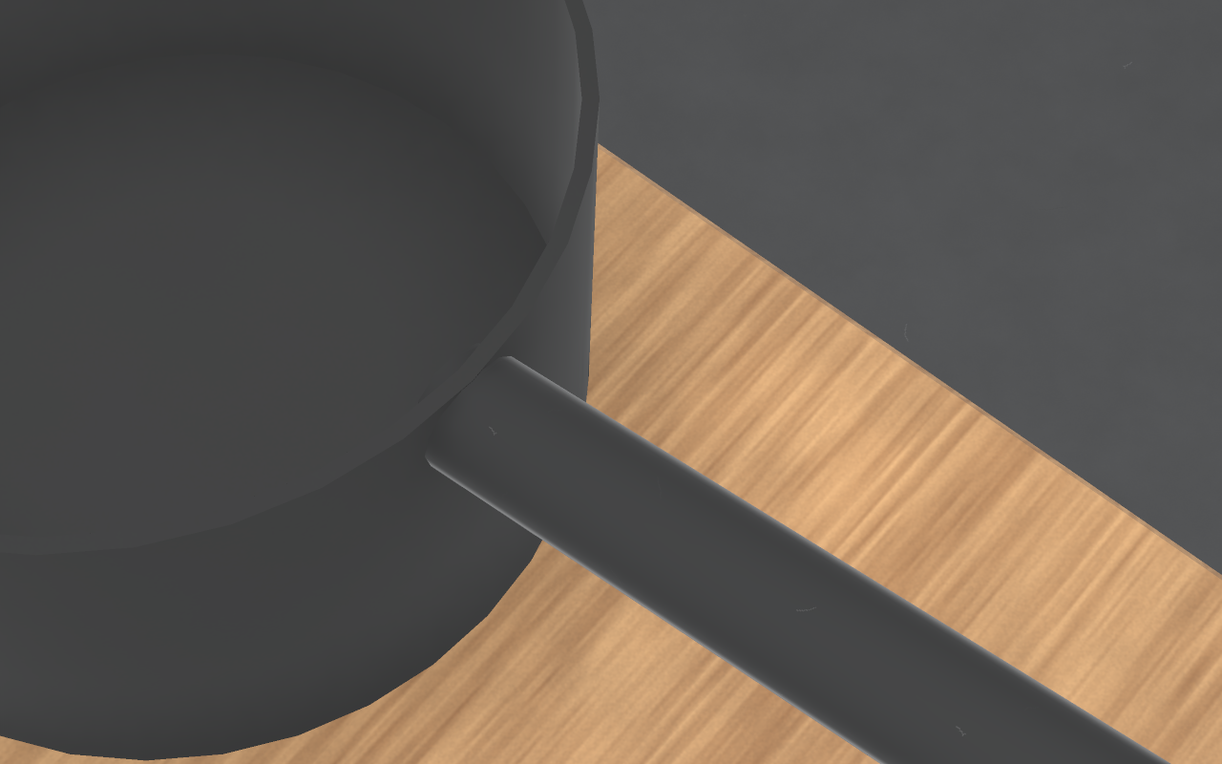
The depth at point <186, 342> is 47.7 cm.
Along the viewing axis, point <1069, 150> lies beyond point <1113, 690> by 92.4 cm.
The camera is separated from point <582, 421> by 36.2 cm.
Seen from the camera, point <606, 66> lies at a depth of 139.9 cm.
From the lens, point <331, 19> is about 49.6 cm away.
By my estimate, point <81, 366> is 47.5 cm from the camera.
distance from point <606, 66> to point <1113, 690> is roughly 99.1 cm
